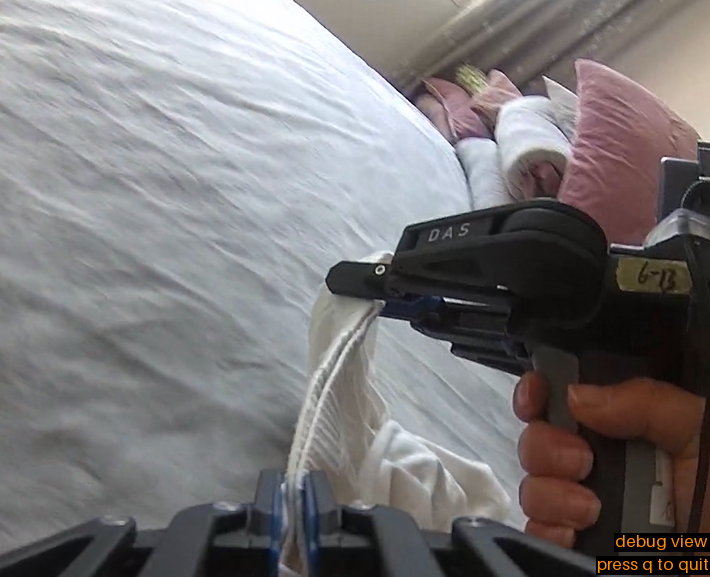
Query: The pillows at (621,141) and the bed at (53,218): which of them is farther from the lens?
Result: The pillows.
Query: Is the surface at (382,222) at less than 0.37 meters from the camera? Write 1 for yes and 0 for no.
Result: 0
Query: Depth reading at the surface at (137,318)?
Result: 0.237 meters.
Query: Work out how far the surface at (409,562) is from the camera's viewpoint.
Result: 0.077 meters.
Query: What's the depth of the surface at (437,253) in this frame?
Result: 0.201 meters.
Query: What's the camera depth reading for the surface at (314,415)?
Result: 0.174 meters.
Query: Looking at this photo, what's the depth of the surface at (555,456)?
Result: 0.169 meters.
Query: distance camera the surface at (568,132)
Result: 1.153 meters.
